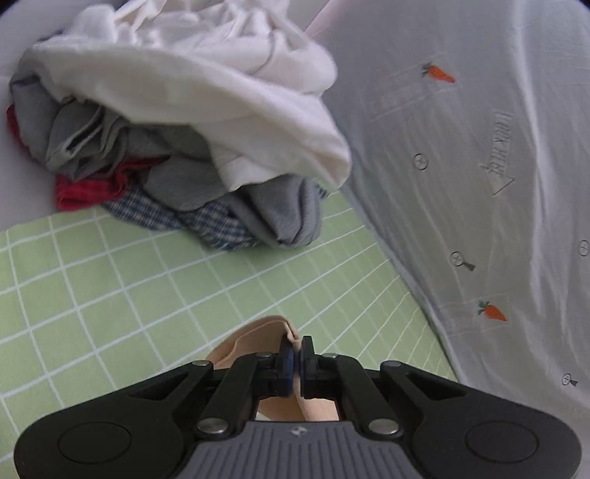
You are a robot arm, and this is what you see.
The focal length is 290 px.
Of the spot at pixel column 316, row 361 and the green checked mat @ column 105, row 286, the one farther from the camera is the green checked mat @ column 105, row 286.
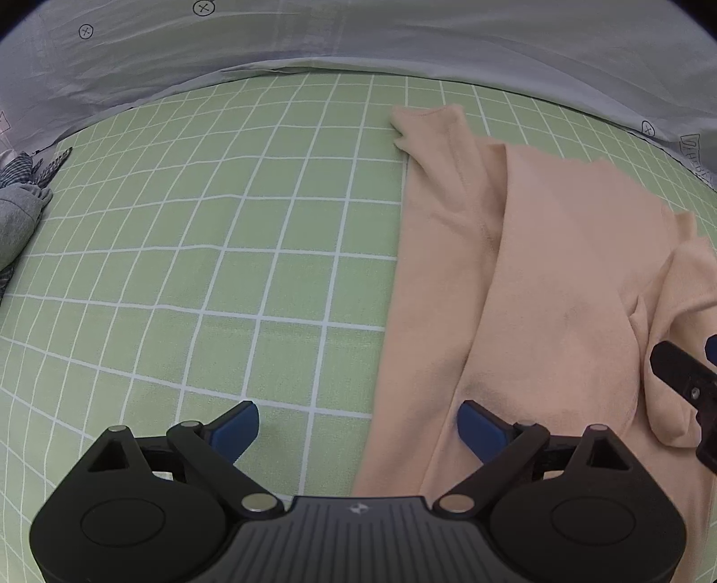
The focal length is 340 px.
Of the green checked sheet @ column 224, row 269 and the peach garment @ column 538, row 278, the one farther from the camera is the green checked sheet.
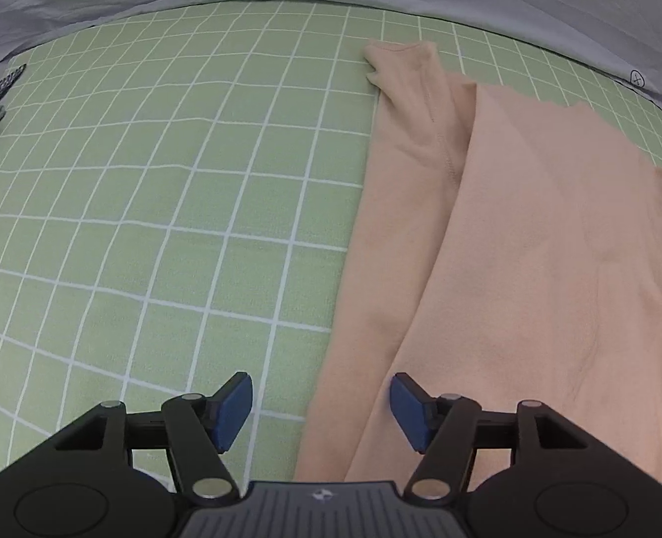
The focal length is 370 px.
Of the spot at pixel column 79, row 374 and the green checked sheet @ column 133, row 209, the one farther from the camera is the green checked sheet @ column 133, row 209.
